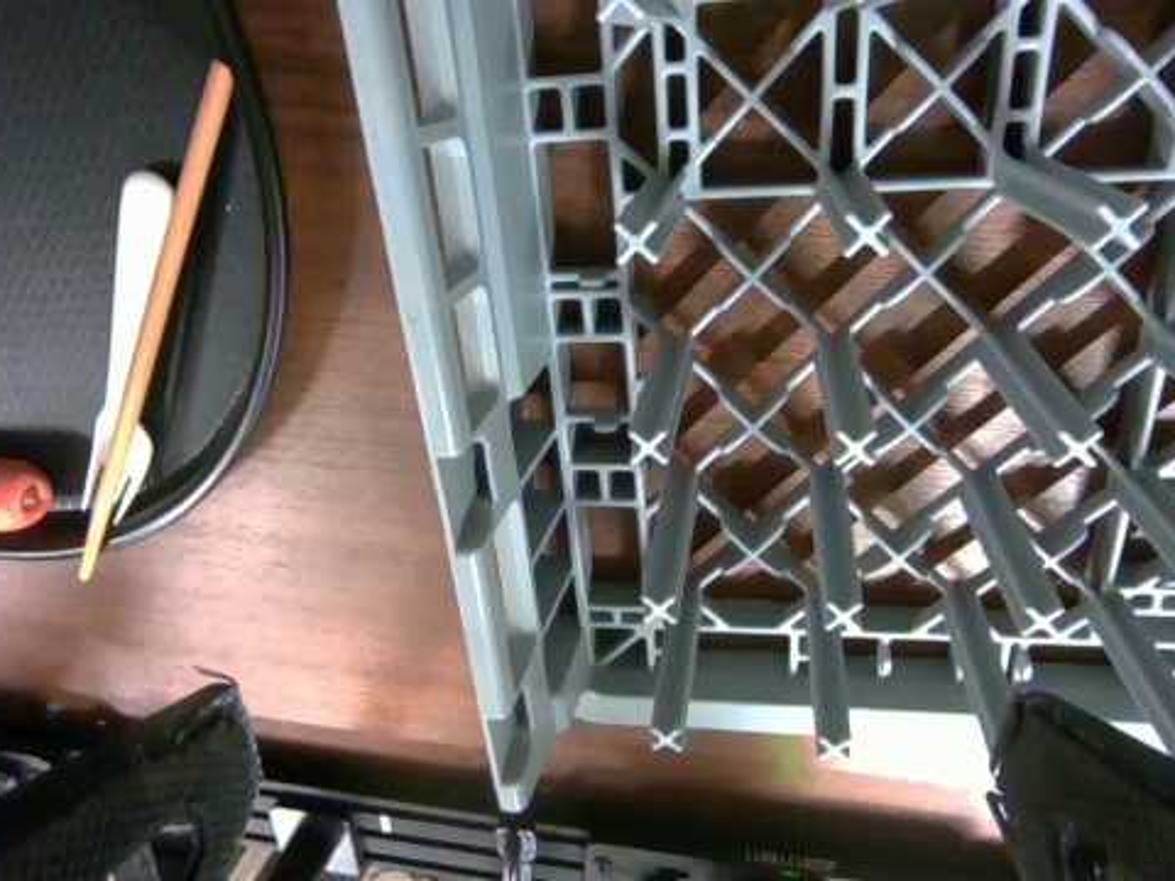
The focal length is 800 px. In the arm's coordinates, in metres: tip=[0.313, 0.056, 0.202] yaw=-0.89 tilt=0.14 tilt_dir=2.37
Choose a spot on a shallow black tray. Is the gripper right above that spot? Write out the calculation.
Shallow black tray: at (23, 99)
Spot straight below the gripper: (711, 300)
Error right in the picture ~ -0.255 m
Error up in the picture ~ 0.060 m
Picture right, in the arm's axes = (cos(yaw), sin(yaw)) = (cos(-0.89), sin(-0.89)) = (0.629, -0.777)
Picture up, in the arm's axes = (-sin(yaw), cos(yaw)) = (0.777, 0.629)
Move = error right * picture right + error up * picture up = -0.255 * (0.629, -0.777) + 0.060 * (0.777, 0.629) = (-0.114, 0.236) m
New position = tip + move = (0.313, 0.056) + (-0.114, 0.236) = (0.199, 0.292) m
Distance to move = sqrt((-0.114)**2 + 0.236**2) = 0.262 m
Lined up (within 0.02 m)? 0.262 >= 0.02, so no
